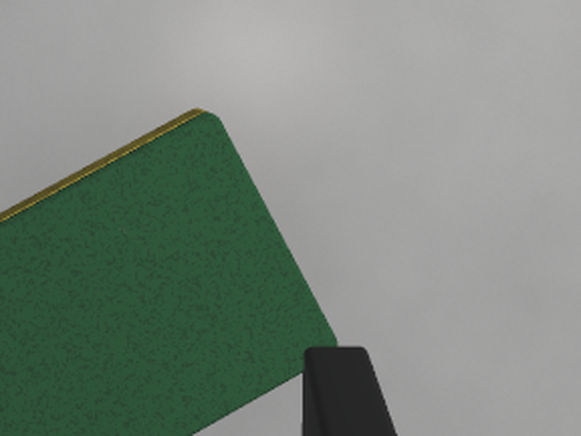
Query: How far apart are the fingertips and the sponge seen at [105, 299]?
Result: Something like 9.3 centimeters.
